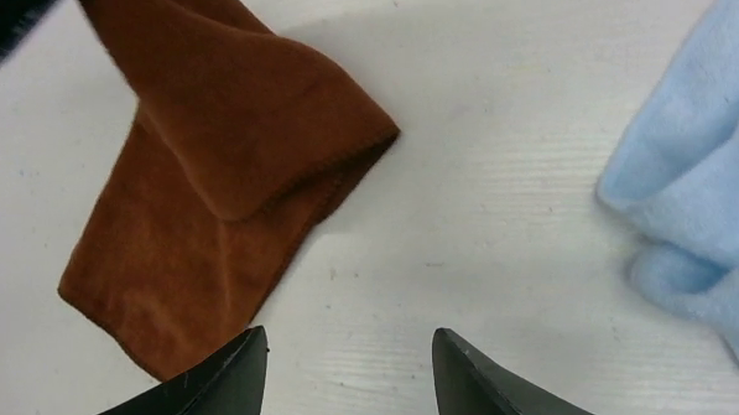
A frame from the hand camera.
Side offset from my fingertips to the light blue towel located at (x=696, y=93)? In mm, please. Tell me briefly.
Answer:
Estimate: 156 mm to the right.
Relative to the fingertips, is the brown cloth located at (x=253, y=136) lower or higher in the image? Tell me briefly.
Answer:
The brown cloth located at (x=253, y=136) is higher in the image.
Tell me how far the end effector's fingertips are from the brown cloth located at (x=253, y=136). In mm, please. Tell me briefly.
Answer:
The gap is 138 mm.
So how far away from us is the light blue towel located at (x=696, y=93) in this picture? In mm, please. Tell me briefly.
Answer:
Its depth is about 217 mm.
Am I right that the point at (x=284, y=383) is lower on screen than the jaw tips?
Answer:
Yes.
